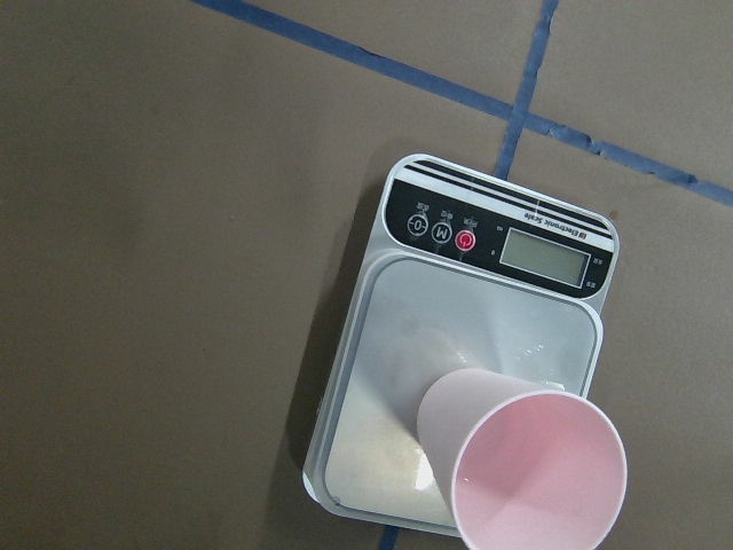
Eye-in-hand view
Distance (the spot at pixel [546, 214], the spot at pixel [183, 94]) (cm) ... 21.6
Distance (the spot at pixel [662, 46], the spot at pixel [335, 124]) (cm) ... 21.8
Distance (the spot at pixel [70, 366], the spot at pixel [328, 215]) (cm) ... 16.5
sensor-to-spot at pixel [585, 220] distance (cm) ... 31.8
measured depth of the spot at pixel [328, 215] (cm) ... 31.1
the spot at pixel [183, 94] camera depth (cm) ... 29.2
camera proximity the spot at pixel [662, 46] vs the spot at pixel [70, 366] ... spot at pixel [70, 366]
the spot at pixel [335, 124] z distance from camera (cm) ... 30.7
